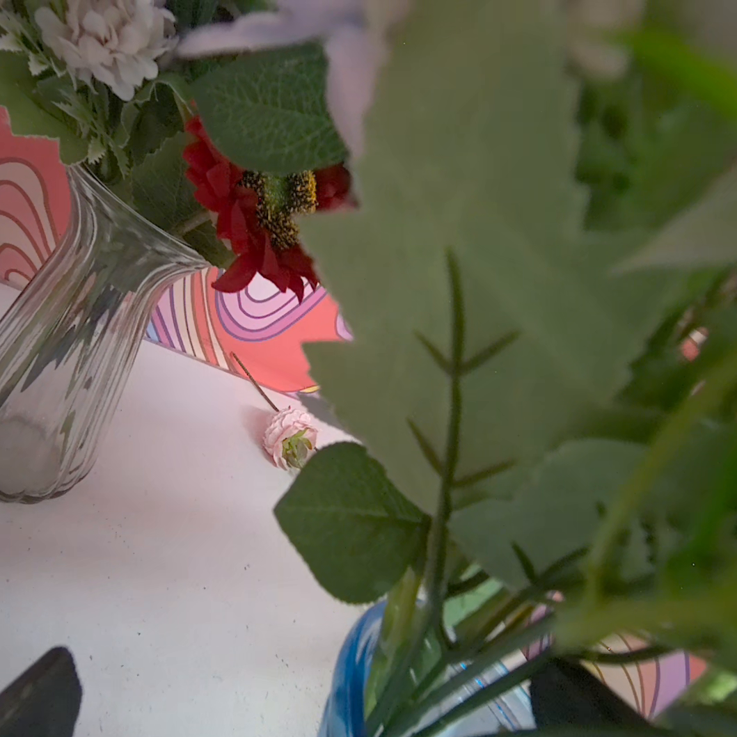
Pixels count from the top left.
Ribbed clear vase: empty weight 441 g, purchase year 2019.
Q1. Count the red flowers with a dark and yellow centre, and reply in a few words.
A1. One red flower

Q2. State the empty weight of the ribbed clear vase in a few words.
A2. 441 g

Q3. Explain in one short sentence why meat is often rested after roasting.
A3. Resting lets the juices settle so that the meat stays moist when it's cut.

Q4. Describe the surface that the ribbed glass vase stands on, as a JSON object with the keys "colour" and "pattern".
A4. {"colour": "white", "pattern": "plain"}

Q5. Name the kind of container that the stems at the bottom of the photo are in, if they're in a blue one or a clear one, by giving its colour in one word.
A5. Blue

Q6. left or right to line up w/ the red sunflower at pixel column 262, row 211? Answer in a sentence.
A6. The lateral correction needed for the red sunflower at pixel column 262, row 211 is to the left.

